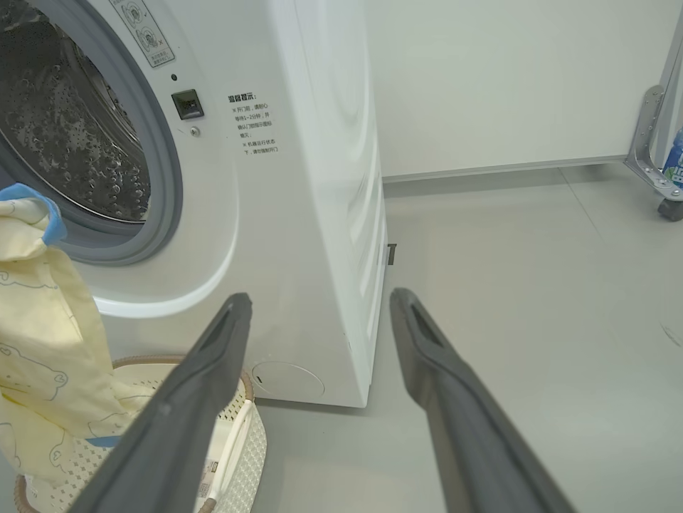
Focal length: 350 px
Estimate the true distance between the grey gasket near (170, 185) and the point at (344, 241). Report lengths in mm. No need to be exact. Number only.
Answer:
186
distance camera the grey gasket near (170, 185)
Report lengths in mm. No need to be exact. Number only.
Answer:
332
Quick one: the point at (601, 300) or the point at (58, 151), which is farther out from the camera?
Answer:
point at (601, 300)
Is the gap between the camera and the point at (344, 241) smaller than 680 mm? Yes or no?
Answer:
yes
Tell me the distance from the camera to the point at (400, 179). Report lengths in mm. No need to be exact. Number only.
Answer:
874
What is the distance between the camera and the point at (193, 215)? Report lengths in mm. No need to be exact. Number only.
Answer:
356
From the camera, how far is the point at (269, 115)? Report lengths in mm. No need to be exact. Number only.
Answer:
254
